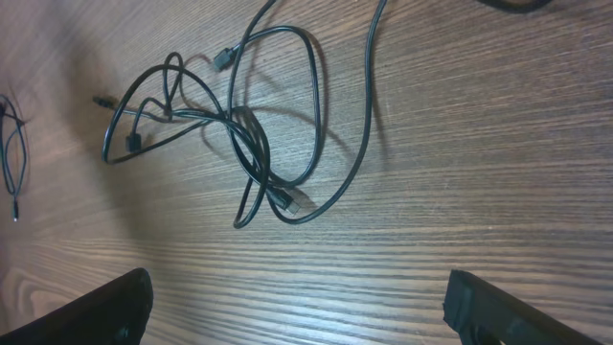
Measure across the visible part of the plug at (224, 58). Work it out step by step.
True span ≈ 2.0 cm
Endpoints: (214, 67), (234, 51)
Span in the image = √((234 - 214)² + (67 - 51)²) = 26 px
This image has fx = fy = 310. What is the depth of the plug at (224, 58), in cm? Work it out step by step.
Depth = focal length · true span / span in the image = 310 · 2.0 / 26 = 23.8 cm
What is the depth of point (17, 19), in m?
0.464
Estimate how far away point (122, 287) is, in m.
0.079
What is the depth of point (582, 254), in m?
0.141
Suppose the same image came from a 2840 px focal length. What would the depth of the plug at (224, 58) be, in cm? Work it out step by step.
Depth = focal length · true span / span in the image = 2840 · 2.0 / 26 = 218.5 cm
